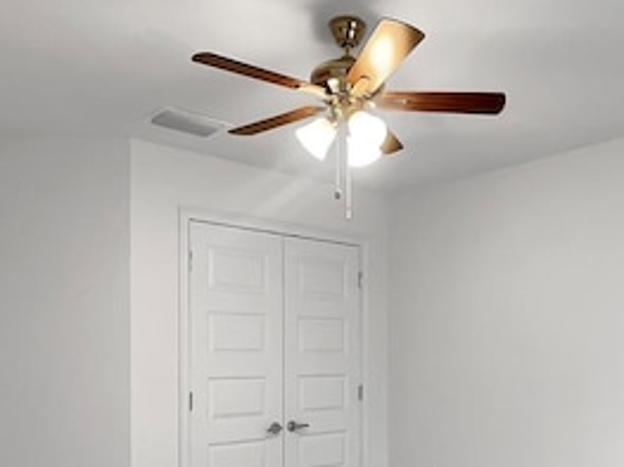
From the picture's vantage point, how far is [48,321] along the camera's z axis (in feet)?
12.0

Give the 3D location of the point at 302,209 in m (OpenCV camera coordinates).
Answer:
(-0.04, -0.13, 4.29)

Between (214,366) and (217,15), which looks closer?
(217,15)

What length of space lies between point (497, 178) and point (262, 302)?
1.55 meters

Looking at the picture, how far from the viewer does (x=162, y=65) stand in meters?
2.76

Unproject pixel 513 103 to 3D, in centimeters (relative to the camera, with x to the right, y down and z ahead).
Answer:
(88, -56, 299)

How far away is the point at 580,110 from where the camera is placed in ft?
9.93

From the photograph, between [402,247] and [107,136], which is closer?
[107,136]

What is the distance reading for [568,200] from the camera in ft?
11.8

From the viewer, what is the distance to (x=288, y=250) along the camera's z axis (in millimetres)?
4246

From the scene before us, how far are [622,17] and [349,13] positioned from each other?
2.87 ft

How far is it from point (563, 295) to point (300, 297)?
1576 millimetres

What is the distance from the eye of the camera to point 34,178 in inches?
147

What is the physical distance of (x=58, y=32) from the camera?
8.29 ft

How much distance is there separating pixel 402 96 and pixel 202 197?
195cm

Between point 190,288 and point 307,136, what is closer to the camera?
point 307,136

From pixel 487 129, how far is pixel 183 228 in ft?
5.51

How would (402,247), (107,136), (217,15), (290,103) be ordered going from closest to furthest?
(217,15), (290,103), (107,136), (402,247)

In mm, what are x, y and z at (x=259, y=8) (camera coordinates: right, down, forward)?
(-144, -682, 2266)

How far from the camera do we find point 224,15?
91.7 inches

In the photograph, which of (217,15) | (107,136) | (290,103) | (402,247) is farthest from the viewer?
(402,247)

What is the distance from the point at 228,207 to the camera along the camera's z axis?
401cm

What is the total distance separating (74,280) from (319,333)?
144cm
